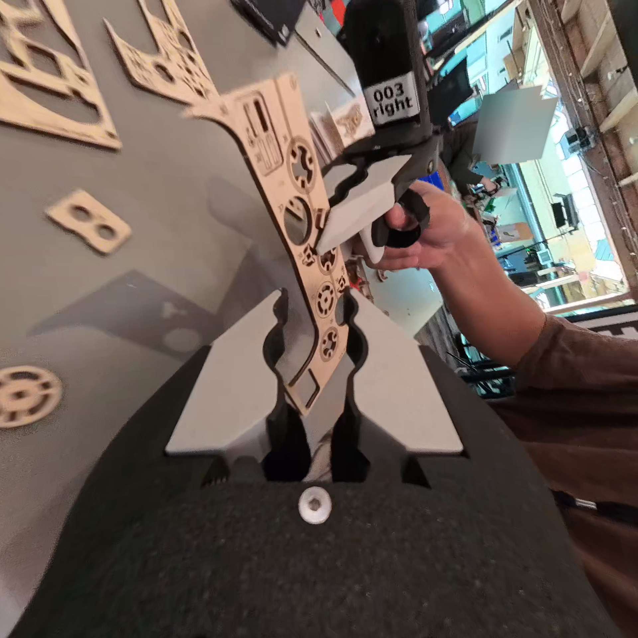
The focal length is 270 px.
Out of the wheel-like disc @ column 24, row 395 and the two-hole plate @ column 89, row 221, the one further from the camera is the two-hole plate.
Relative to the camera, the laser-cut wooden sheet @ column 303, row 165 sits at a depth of 14 centimeters.
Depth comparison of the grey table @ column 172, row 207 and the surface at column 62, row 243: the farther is the grey table @ column 172, row 207.
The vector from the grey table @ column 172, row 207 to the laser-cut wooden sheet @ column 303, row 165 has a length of 11 centimeters.
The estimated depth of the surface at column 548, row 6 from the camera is 495 centimeters.
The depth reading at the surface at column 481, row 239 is 30 centimeters.
